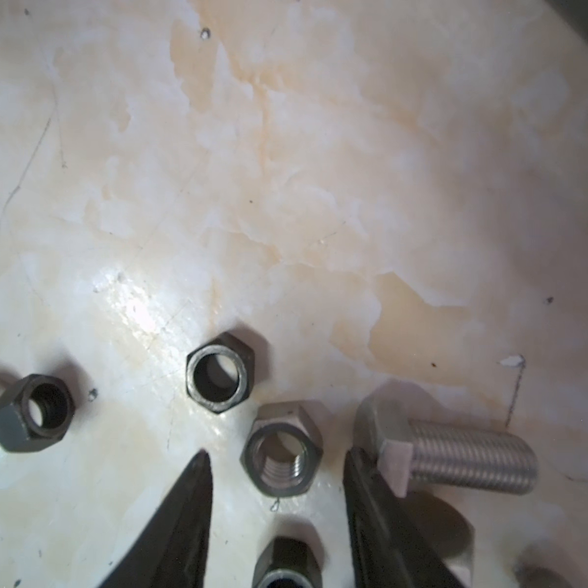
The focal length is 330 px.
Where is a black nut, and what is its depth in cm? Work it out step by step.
Pixel: (286, 562)
Opposite edges: (257, 562), (317, 562)
Size in pixels = 317 − 257 = 60 px
Real size ≈ 2.0 cm
Depth = focal length × real size / size in pixels = 330 × 2.0 / 60 = 11.0 cm
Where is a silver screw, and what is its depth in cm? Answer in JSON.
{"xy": [461, 456], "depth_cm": 9.5}
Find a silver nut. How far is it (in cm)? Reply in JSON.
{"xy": [281, 451], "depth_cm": 11.1}
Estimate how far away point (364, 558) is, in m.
0.079
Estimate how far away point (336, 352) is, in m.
0.112
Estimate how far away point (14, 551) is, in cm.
12.7
